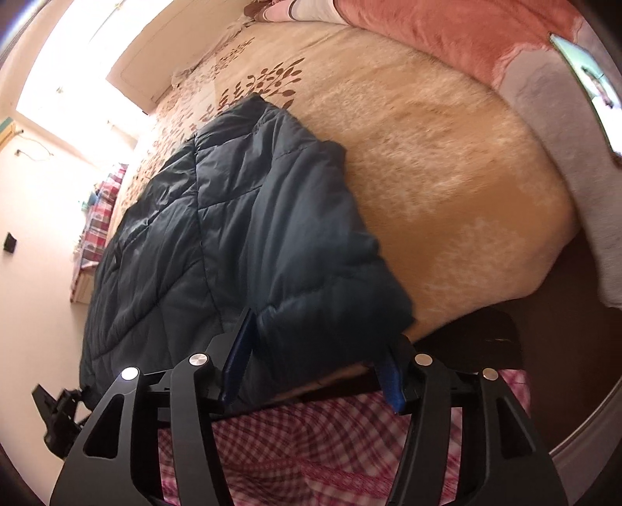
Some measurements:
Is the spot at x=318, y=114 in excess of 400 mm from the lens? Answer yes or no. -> no
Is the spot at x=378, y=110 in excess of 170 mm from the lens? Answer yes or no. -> yes
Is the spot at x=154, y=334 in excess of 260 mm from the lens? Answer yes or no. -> no
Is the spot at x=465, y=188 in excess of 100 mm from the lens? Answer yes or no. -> yes
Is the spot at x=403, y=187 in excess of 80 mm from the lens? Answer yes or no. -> yes
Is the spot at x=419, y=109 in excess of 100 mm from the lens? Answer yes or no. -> yes
